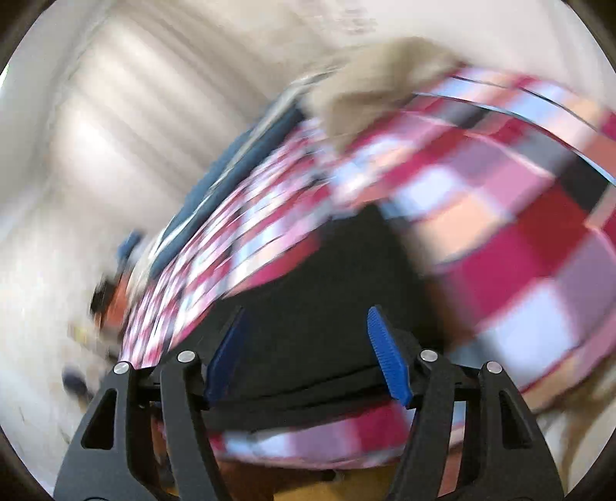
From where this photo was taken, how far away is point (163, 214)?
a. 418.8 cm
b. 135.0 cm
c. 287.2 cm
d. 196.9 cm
d
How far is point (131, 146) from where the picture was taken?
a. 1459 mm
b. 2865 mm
a
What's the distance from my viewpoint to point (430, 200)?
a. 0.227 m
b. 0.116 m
a
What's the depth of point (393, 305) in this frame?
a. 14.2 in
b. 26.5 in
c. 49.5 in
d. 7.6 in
d
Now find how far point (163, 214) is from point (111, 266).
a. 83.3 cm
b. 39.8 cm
a
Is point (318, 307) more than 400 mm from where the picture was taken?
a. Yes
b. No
b
